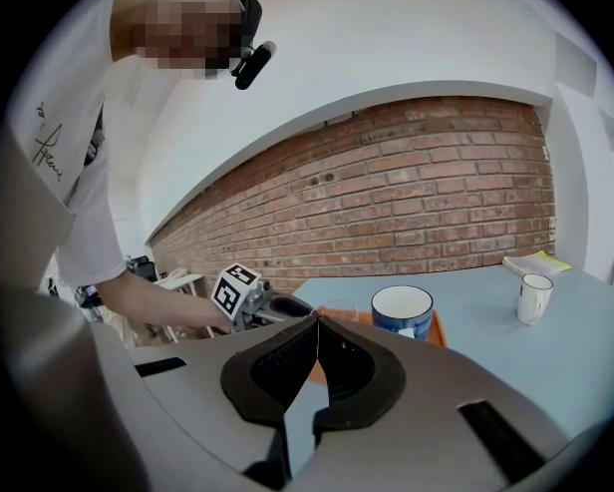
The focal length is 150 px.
<question>Which sits further from the lens, the point at (317, 246) or the point at (179, 251)?
A: the point at (179, 251)
B: the point at (317, 246)</question>
<answer>A</answer>
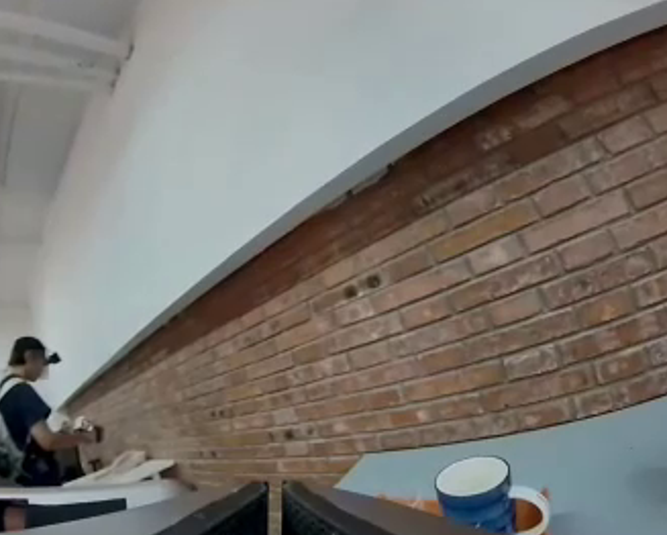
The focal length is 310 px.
<question>Which sits further from the lens, the point at (127, 388) or the point at (480, 227)?
A: the point at (127, 388)
B: the point at (480, 227)</question>
<answer>A</answer>
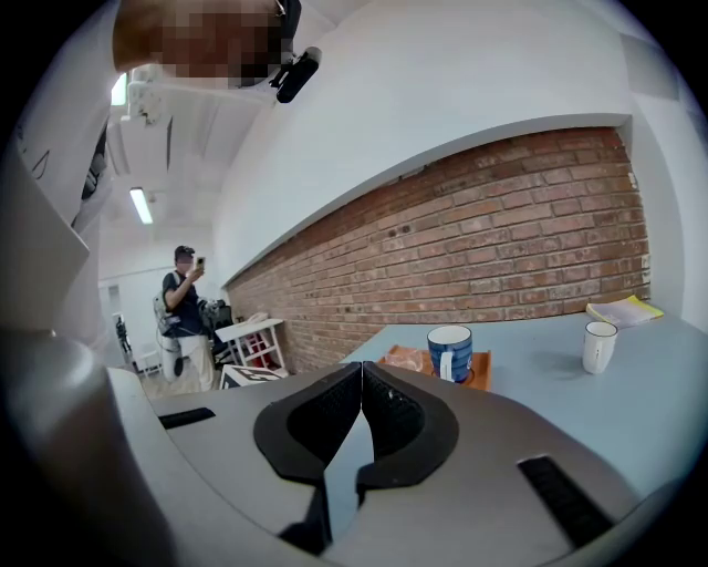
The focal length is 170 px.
<question>Which sits further from the lens, the point at (264, 203) or the point at (365, 429)?
A: the point at (365, 429)
B: the point at (264, 203)</question>
<answer>B</answer>
